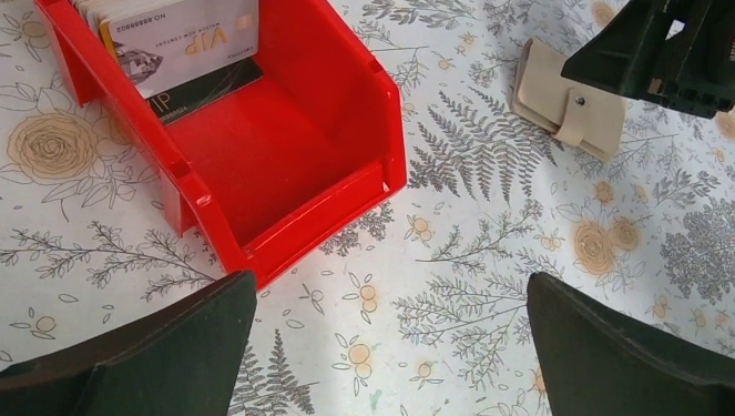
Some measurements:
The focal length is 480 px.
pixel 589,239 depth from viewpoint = 37.0 cm
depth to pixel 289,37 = 28.4 cm
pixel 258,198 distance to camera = 28.7 cm
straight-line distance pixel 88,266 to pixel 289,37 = 16.5 cm
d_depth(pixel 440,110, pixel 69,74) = 12.1 cm
